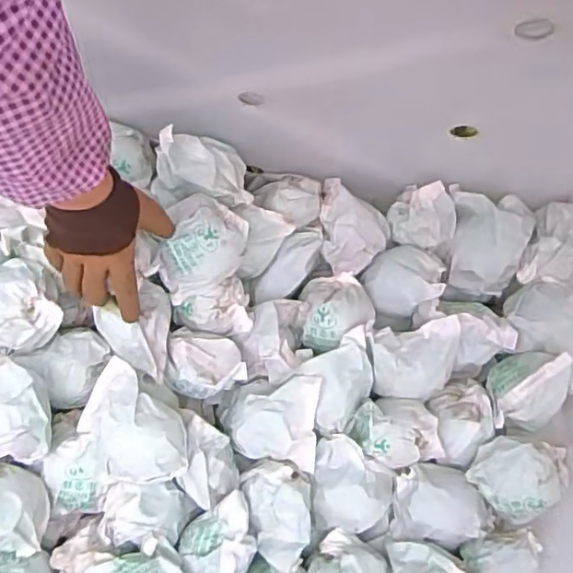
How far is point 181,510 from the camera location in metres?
0.670

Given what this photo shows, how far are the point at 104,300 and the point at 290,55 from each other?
0.322 m

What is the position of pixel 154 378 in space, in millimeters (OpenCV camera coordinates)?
(-154, 107, 681)

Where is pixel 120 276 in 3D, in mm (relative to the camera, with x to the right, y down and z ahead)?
(-171, -10, 599)

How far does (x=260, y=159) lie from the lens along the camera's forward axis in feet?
2.414

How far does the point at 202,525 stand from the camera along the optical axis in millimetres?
651

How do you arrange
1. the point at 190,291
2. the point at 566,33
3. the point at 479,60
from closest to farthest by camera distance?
the point at 566,33 < the point at 479,60 < the point at 190,291

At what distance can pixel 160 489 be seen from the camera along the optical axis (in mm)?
655

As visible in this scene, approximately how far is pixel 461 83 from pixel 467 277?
0.911ft

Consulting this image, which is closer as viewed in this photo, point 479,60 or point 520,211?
point 479,60

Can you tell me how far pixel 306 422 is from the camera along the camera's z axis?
67.8 cm

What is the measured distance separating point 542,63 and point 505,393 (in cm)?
37.8

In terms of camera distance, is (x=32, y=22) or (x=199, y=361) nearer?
(x=32, y=22)

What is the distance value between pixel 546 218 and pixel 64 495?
0.658 meters

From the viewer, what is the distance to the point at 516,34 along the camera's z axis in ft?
1.546

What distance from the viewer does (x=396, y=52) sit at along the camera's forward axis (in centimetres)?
52.5

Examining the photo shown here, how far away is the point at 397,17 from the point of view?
48.6cm

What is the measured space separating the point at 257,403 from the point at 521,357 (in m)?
0.327

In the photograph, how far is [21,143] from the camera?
0.359 metres

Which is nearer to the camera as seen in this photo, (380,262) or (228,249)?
(228,249)

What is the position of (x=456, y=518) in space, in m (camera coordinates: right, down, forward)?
(0.194, 0.265, 0.666)

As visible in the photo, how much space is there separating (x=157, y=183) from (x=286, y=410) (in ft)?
1.049

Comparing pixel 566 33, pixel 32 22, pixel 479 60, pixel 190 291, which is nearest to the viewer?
pixel 32 22
